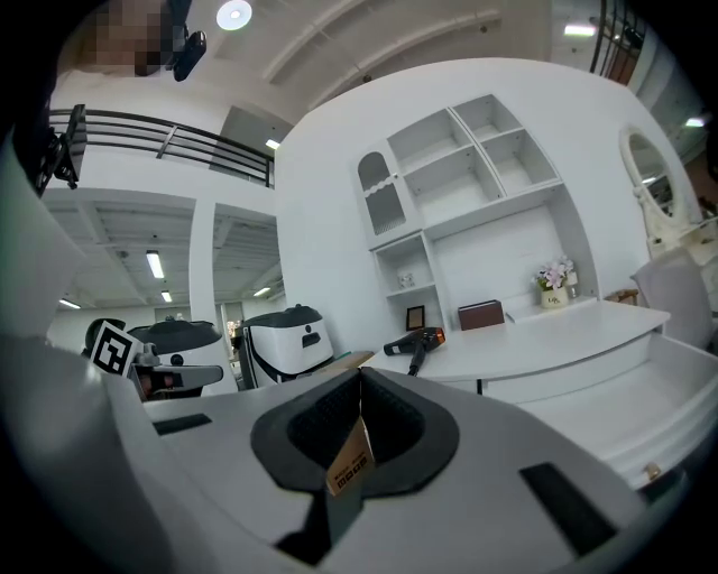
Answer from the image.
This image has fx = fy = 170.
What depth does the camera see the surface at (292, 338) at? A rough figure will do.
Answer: roughly 101 cm
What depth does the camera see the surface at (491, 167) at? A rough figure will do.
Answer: roughly 55 cm
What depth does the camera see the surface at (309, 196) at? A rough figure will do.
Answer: roughly 159 cm
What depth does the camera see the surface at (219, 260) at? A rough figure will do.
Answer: roughly 290 cm
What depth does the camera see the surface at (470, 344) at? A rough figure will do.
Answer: roughly 54 cm
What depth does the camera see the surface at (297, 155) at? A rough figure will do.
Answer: roughly 176 cm
